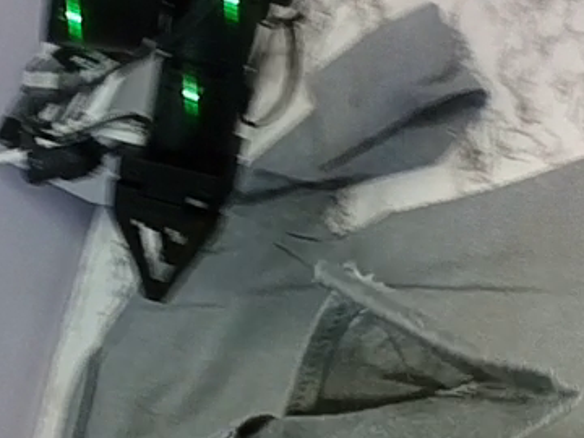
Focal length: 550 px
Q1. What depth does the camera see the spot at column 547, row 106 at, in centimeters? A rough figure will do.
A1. 38 cm

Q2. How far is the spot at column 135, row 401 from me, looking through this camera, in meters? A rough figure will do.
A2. 0.46 m

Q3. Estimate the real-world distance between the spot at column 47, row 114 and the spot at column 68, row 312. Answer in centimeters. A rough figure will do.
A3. 25 cm

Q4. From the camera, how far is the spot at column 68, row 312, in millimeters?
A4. 634 mm

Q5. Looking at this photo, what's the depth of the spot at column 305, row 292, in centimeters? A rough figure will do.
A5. 43 cm

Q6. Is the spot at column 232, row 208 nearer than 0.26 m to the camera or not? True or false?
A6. false

